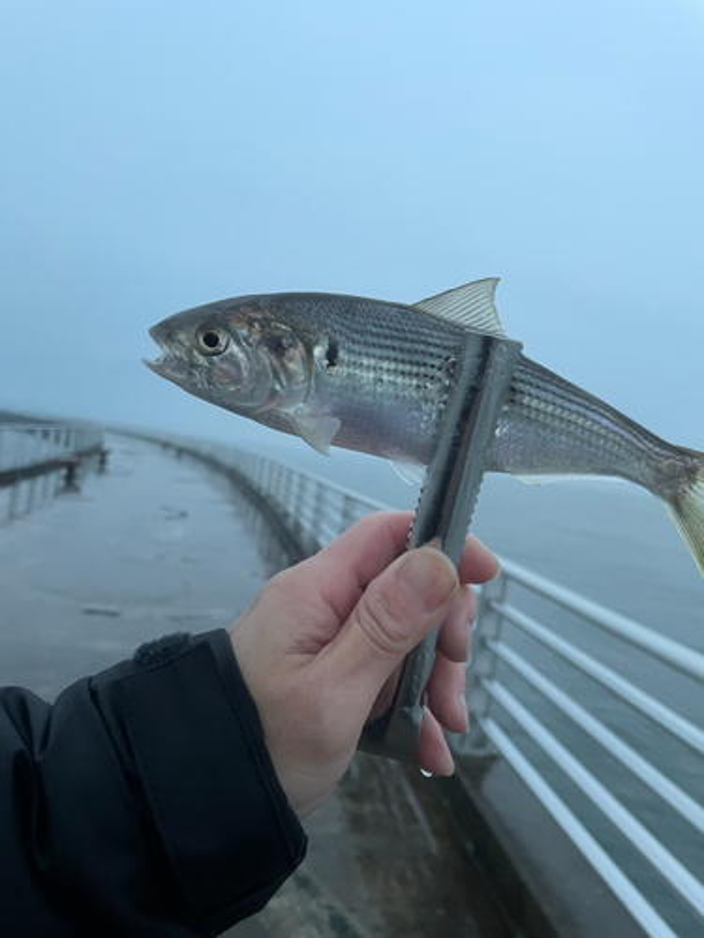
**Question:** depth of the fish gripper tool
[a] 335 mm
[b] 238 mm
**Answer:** a

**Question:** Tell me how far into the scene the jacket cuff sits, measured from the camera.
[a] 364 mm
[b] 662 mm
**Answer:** a

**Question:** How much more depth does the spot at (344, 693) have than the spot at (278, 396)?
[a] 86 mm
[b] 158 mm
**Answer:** a

